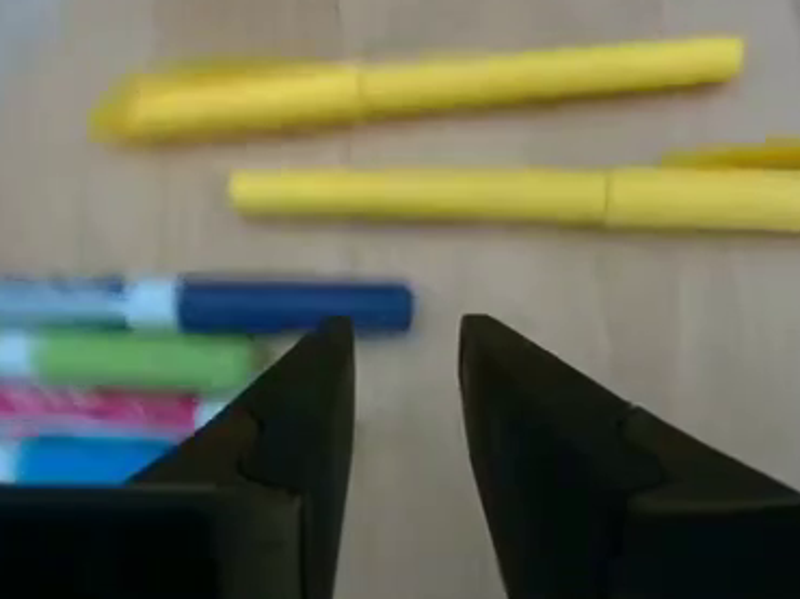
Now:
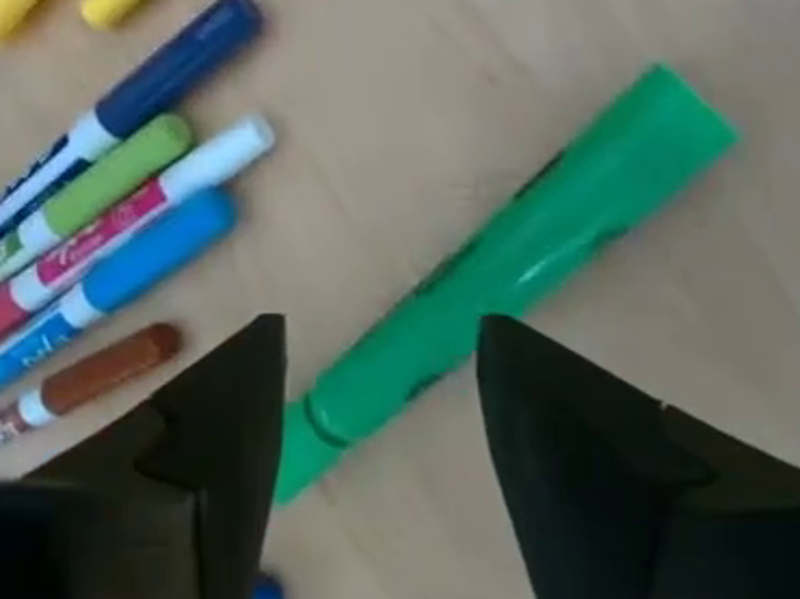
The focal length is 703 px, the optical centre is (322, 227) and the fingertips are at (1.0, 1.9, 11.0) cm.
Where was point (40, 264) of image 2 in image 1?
out of view
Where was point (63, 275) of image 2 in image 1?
[3, 418]
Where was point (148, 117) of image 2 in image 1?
[227, 329]
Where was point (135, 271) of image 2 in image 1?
[93, 471]
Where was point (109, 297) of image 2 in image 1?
[39, 477]
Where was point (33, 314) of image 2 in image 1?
out of view
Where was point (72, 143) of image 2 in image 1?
[125, 298]
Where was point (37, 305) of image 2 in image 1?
out of view
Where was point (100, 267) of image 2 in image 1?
[58, 441]
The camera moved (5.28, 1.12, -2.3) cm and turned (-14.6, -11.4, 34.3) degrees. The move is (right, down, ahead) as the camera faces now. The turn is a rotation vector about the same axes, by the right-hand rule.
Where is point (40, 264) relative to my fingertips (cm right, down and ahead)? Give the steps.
In image 1: out of view, so can't triangulate
Depth by eye: about 18.4 cm
Right of the camera = (x - centre x) * depth / focal length = (40 - 322) * 18.4 / 703 = -7.4 cm
Down from the camera = (y - centre y) * depth / focal length = (264 - 227) * 18.4 / 703 = 1.0 cm
From the fingertips = (right, down, depth) - fingertips = (-7.4, 1.0, 18.4) - (1.0, 1.9, 11.0) = (-8.4, -0.9, 7.4) cm
Between the fingers? no
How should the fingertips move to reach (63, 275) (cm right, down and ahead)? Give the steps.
In image 1: (3, 418)
Lens distortion: small
Without the rotation = (3, 418) rotated by (14.6, 11.4, -34.3) degrees = (259, 330)
Shift in x = 259 - 63 = 196 px
Pixels from centre = 259 - 322 = -63 px
Depth = (focal length * move right - pixels from centre * move ahead) / shift = (703 * 5.28 - (-63) * (-2.3)) / 196 = (3711.84 - 144.9) / 196 = 3566.94 / 196 = 18.2 cm
Right of the camera = (x - centre x) * depth / focal length = (63 - 322) * 18.2 / 703 = -6.7 cm
Down from the camera = (y - centre y) * depth / focal length = (275 - 227) * 18.2 / 703 = 1.2 cm
From the fingertips = (right, down, depth) - fingertips = (-6.7, 1.2, 18.2) - (1.0, 1.9, 11.0) = (-7.7, -0.7, 7.2) cm
Between the fingers? no
